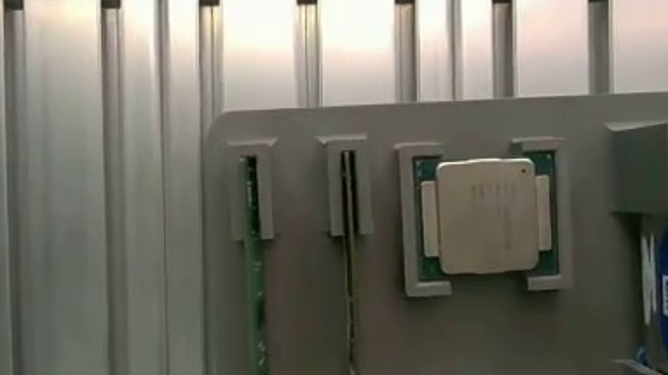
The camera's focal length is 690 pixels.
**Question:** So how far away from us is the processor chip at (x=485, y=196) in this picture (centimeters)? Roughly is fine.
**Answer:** 26 centimeters

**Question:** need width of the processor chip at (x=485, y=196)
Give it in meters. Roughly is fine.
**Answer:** 0.04 meters

